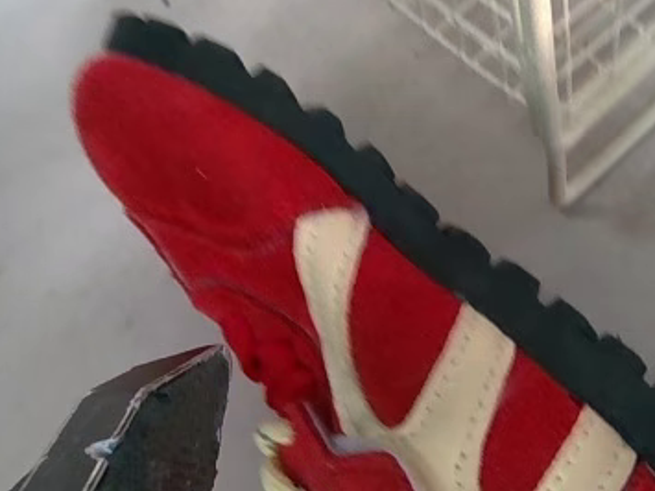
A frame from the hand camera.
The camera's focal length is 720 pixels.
Q: Where along the depth axis is the spot at (95, 113), counting from the camera (millimeters)?
A: approximately 142 millimetres
Q: the spot at (76, 318) further from lens than the spot at (2, 113)
(yes/no)
A: no
Q: Estimate how far from the lens the spot at (141, 144) is. Answer in millimeters.
A: approximately 138 millimetres
Q: How much distance separates the camera from the spot at (480, 91) (millimeters)?
A: approximately 182 millimetres
Q: which of the spot at (209, 370) and the spot at (519, 218) does the camera see from farther away
A: the spot at (519, 218)
Q: The spot at (141, 144) and the spot at (76, 318): distance (millimeters)?
A: approximately 85 millimetres
